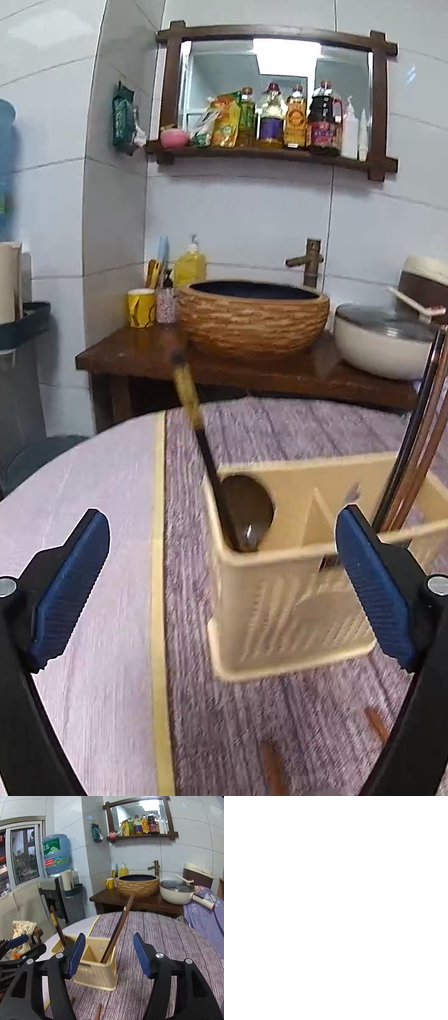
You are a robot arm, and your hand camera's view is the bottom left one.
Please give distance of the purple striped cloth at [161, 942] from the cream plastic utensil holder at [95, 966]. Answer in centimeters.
Around 31.2 cm

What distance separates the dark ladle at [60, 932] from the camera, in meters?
Around 0.236 m

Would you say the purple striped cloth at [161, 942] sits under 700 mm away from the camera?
Yes

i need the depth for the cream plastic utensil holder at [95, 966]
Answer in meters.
Around 0.175 m

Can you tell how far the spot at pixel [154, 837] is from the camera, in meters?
Around 0.836 m

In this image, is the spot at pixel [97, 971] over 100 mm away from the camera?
Yes

